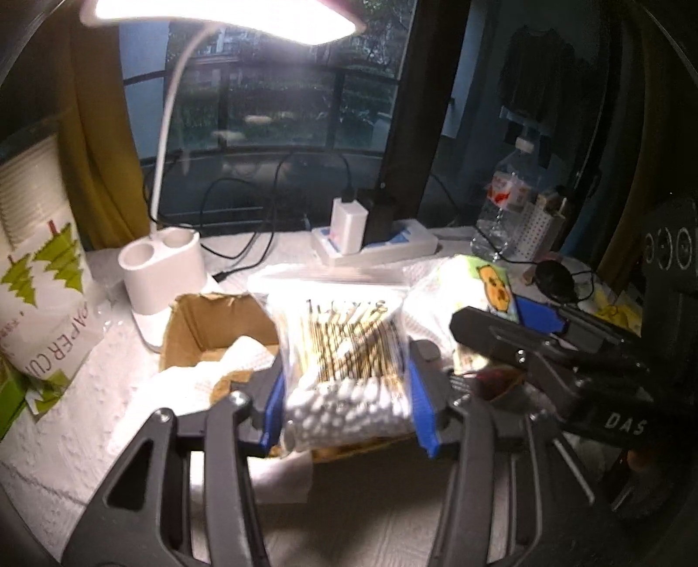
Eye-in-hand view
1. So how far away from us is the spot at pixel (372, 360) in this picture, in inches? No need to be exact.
4 in
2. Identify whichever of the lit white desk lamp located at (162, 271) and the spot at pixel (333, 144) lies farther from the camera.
the spot at pixel (333, 144)
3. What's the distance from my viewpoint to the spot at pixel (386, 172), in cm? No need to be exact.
47 cm
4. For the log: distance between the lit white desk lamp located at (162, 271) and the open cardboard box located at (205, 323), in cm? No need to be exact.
7 cm
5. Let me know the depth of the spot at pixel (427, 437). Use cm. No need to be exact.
7 cm
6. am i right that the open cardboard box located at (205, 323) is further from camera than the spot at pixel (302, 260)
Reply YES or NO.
NO
